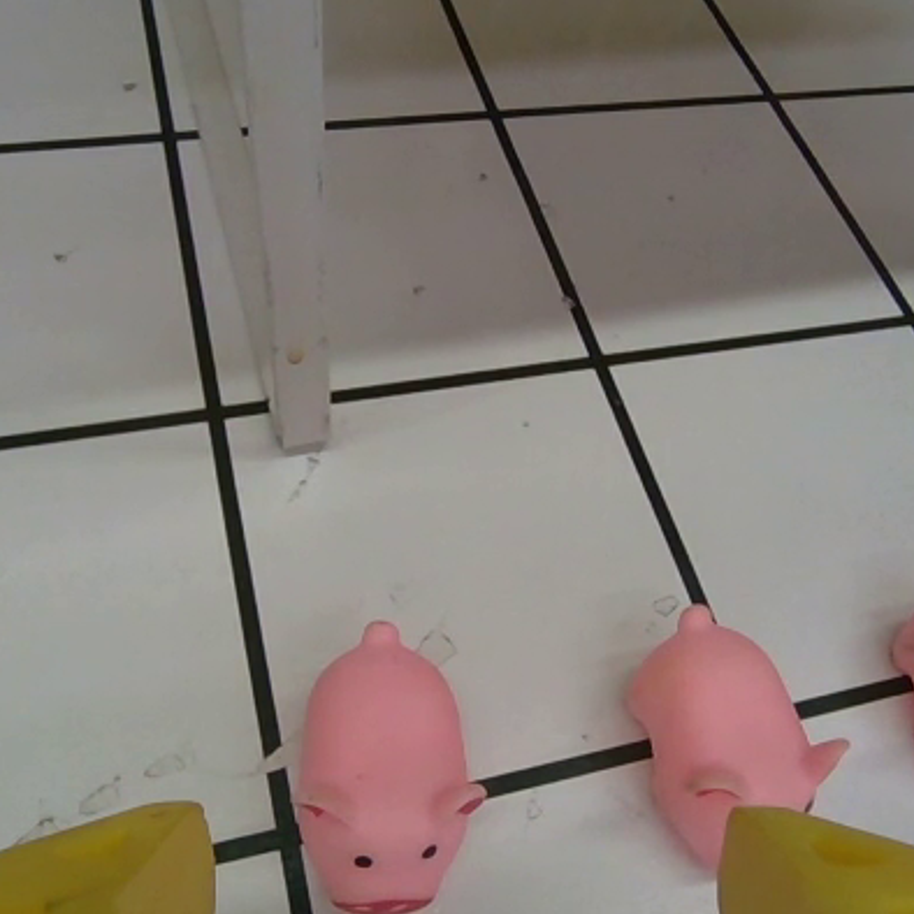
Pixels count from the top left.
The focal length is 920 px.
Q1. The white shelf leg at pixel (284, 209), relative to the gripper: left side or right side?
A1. Left

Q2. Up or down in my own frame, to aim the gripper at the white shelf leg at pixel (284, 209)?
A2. Up

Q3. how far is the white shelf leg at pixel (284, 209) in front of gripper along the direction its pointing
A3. 92 mm

